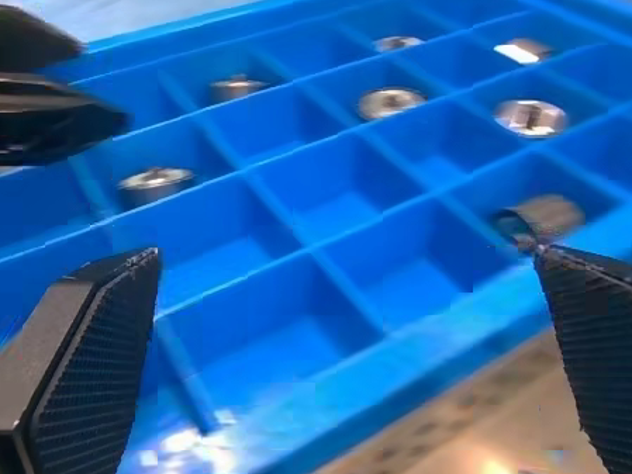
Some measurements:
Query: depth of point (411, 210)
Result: 8.1in
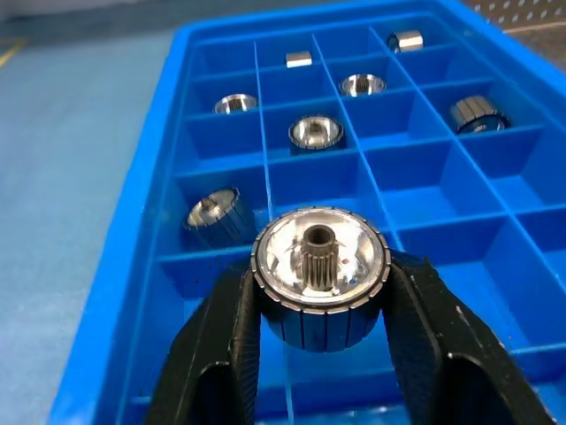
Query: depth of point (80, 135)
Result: 12.6in
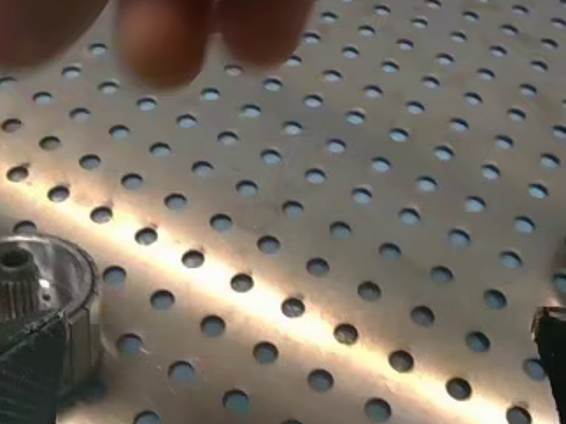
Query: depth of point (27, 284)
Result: 6.3in
